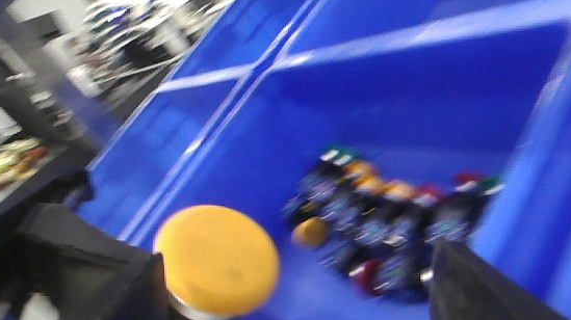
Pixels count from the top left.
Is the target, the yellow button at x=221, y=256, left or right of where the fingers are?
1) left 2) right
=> 1)
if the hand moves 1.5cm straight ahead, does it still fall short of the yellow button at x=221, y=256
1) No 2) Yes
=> 2)
